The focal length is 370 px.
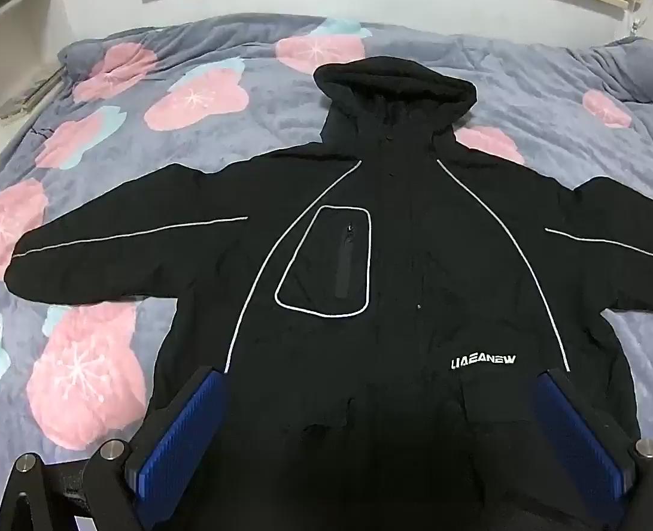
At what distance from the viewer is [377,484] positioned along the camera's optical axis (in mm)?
279

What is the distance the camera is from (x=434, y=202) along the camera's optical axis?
0.499m

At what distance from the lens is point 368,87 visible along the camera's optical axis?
0.620 m

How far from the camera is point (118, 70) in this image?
2.821 feet

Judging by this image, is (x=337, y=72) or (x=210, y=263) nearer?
(x=210, y=263)

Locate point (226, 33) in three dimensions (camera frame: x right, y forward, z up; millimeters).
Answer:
(-291, 831, 614)

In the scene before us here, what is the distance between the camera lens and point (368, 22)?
84.1cm

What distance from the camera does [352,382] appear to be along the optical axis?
36.2 centimetres

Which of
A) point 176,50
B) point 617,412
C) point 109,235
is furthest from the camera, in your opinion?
point 176,50

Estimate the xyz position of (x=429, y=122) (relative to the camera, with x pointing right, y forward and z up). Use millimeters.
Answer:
(170, 580, 245)

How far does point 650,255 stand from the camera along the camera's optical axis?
39.7cm

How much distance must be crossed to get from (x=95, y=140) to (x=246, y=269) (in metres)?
0.567

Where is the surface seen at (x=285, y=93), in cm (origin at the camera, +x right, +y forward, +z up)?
(-9.3, 69.9, 35.0)

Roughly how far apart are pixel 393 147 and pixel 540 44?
0.658 m

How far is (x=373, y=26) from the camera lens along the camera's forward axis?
828 millimetres

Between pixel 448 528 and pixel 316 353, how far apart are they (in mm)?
221

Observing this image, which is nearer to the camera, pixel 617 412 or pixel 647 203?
pixel 617 412

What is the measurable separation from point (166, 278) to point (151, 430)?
410mm

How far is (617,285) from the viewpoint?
37.8 cm

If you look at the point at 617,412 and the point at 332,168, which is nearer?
the point at 617,412

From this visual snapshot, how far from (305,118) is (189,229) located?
306 millimetres

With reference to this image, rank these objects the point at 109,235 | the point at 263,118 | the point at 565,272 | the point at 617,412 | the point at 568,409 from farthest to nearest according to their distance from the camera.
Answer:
the point at 263,118, the point at 109,235, the point at 565,272, the point at 617,412, the point at 568,409

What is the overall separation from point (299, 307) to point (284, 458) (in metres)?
0.172
